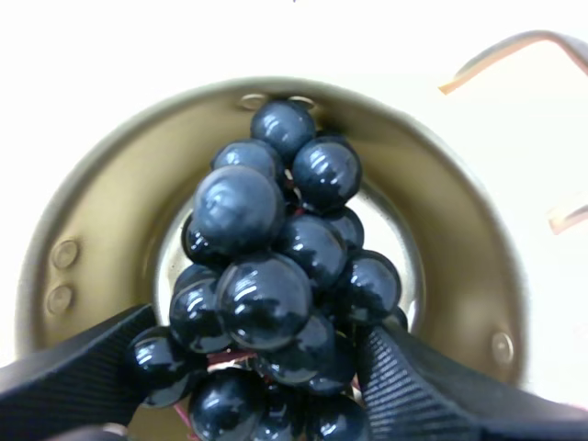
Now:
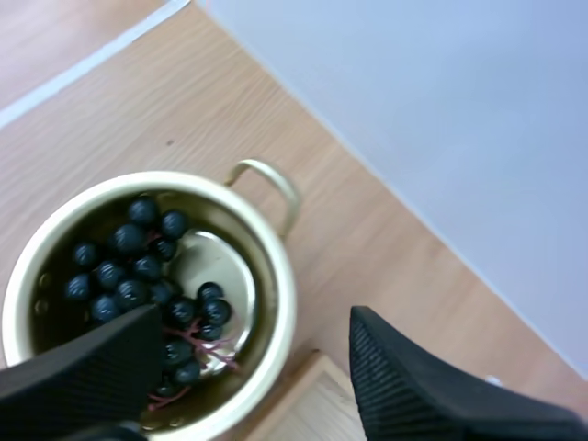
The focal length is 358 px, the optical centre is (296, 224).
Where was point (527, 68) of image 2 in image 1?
out of view
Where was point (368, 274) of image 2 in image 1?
out of view
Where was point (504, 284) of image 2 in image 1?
out of view
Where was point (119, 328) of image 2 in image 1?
on the gripper
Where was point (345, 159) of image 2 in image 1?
out of view
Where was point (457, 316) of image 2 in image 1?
out of view
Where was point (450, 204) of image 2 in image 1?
out of view
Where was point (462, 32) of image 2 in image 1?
out of view
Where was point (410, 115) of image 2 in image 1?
out of view
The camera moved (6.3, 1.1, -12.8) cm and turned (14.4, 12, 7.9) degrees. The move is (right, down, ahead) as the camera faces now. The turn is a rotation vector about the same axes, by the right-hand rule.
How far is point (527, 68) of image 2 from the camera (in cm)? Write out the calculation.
Match in image 1: out of view, so can't triangulate
Estimated depth ≈ 16.5 cm
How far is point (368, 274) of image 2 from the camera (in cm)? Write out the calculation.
Match in image 1: out of view, so can't triangulate
Estimated depth ≈ 31.0 cm
